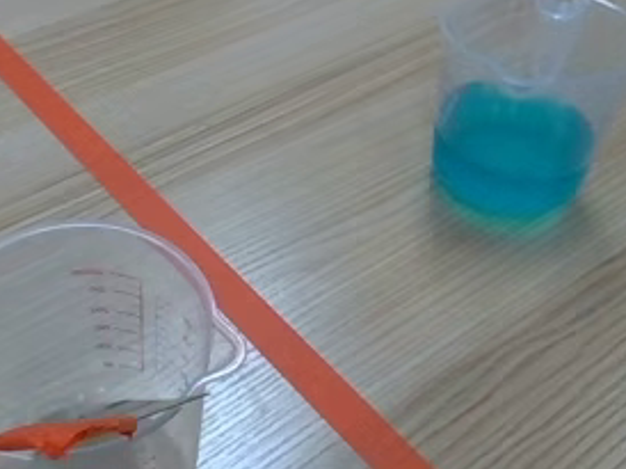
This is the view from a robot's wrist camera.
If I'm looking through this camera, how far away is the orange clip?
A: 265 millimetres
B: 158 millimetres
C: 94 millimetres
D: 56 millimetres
A
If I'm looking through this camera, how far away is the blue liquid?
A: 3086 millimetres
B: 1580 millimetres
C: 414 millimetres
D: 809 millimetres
C
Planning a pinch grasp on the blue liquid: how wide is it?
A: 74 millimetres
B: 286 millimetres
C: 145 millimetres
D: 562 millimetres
A
